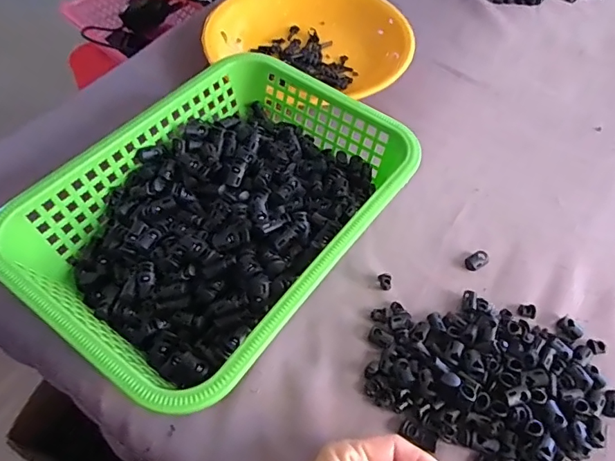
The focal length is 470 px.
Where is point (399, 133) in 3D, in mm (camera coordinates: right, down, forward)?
(81, -85, 406)

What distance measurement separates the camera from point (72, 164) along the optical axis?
37.8cm

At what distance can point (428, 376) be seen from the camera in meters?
0.348

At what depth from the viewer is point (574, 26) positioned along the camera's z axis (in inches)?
25.41

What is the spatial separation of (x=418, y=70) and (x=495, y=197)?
195 millimetres

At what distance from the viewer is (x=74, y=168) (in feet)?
1.240

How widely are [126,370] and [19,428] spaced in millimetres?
494

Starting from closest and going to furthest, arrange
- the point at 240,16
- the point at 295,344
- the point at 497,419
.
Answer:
the point at 497,419, the point at 295,344, the point at 240,16

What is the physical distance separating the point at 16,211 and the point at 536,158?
1.604 ft

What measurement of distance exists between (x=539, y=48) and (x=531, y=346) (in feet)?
1.446

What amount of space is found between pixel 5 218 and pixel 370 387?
29.4 centimetres

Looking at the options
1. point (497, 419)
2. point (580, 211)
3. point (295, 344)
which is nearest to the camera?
point (497, 419)

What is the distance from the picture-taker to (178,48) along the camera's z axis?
25.15 inches

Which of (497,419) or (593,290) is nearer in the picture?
(497,419)

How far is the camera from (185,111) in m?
0.439

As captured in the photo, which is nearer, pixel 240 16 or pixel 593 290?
pixel 593 290

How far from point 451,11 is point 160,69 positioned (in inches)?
16.12

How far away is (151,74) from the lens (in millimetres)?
619

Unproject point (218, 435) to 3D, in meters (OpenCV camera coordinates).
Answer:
(-0.062, 0.145, 0.338)

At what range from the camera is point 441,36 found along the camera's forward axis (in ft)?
2.024

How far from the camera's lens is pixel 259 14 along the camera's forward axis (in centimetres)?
60.7

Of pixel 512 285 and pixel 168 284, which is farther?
pixel 512 285

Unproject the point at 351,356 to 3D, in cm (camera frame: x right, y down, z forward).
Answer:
(3.5, 10.1, 37.5)
